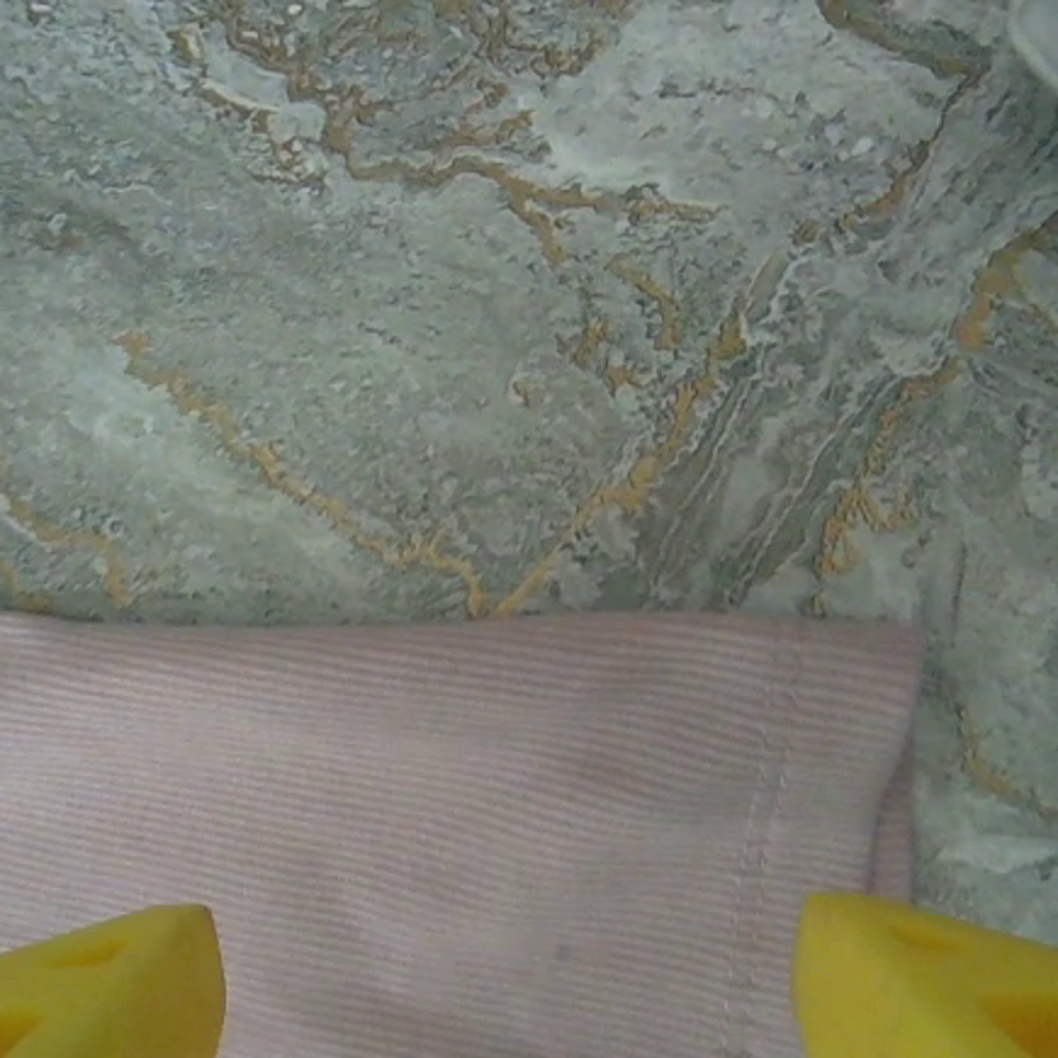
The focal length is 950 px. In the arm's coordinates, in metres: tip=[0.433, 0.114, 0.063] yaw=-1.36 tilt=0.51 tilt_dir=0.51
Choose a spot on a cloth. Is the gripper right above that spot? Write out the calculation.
Cloth: at (507, 862)
Where the gripper would land: (556, 842)
Offset right in the picture ≈ -0.008 m
Offset up in the picture ≈ -0.002 m
Picture right, in the arm's axes = (cos(yaw), sin(yaw)) = (cos(-1.36), sin(-1.36)) = (0.209, -0.978)
Picture up, in the arm's axes = (-sin(yaw), cos(yaw)) = (0.978, 0.209)
Move = offset right × picture right + offset up × picture up = -0.008 × (0.209, -0.978) + (-0.002) × (0.978, 0.209) = (-0.004, 0.007) m
Goal = tip + move = (0.433, 0.114) + (-0.004, 0.007) = (0.429, 0.121) m
Length of the move = √((-0.004)² + 0.007²) = 0.008 m
Lined up (within 0.02 m)? 0.008 < 0.02, so yes
